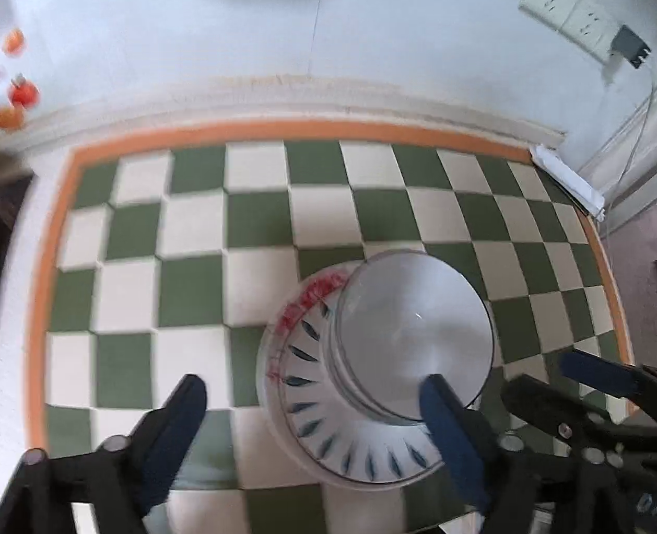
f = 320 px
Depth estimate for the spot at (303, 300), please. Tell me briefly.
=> Around 27.6 centimetres.
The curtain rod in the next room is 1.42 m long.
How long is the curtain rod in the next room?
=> The curtain rod in the next room is 1.42 m long.
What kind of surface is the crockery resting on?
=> A checkered tiled counter
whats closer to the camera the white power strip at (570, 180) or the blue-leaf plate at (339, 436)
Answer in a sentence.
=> The blue-leaf plate is in front.
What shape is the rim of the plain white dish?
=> Round
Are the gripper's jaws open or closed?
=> The gripper's jaws are open.
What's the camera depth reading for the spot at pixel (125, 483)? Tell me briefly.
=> Estimated at 5.3 centimetres.
